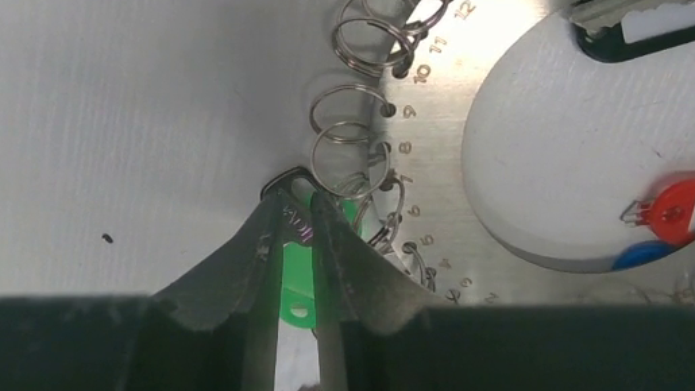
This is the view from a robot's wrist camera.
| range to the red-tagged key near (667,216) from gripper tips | 11 centimeters |
